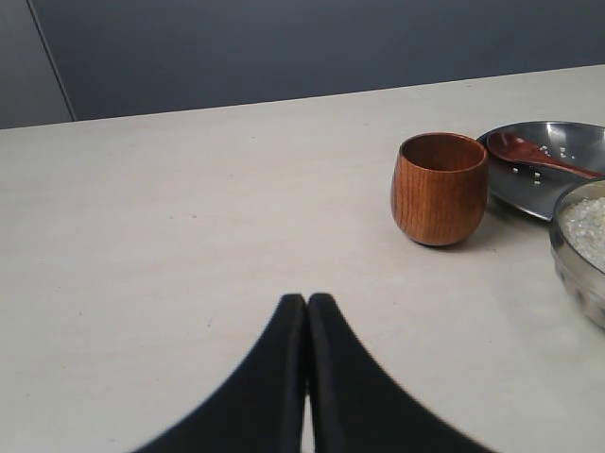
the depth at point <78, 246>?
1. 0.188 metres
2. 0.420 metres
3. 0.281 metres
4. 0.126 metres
2.
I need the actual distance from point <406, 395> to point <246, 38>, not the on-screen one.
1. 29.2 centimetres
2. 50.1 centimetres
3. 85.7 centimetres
3.
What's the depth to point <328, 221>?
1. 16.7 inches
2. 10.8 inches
1.
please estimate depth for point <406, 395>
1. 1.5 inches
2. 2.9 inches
2.
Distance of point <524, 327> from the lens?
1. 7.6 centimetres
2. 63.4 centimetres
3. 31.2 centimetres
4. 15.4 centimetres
3.
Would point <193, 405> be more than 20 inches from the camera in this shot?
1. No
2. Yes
1.
